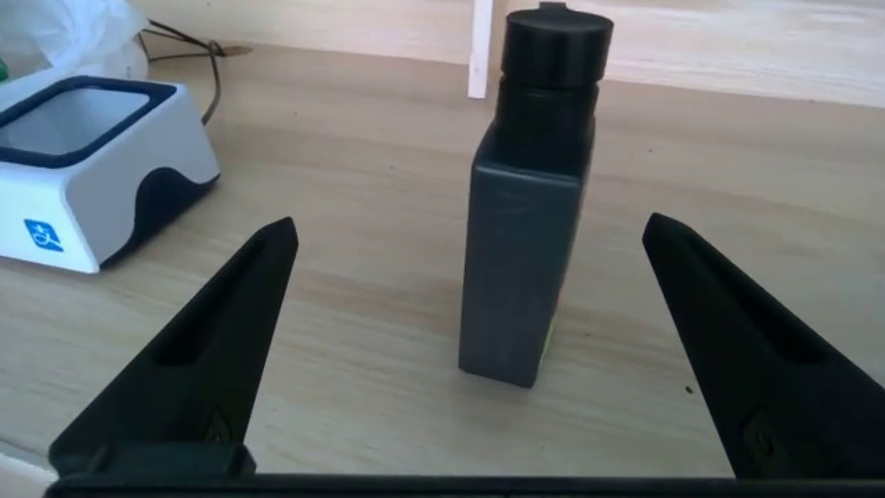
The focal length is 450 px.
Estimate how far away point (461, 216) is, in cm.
29.2
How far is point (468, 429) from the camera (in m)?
0.179
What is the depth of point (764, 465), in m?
0.077
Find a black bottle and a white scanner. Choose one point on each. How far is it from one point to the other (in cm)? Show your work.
Black bottle: pixel (530, 173), depth ≈ 13.0 cm
White scanner: pixel (108, 163), depth ≈ 24.0 cm
Offset in the image plane ≈ 20.4 cm
Depth offset = 24.0 − 13.0 = 11.0 cm
Total distance = √(offset in the image plane² + depth offset²) = √(20.4² + 11.0²) = 23.2 cm
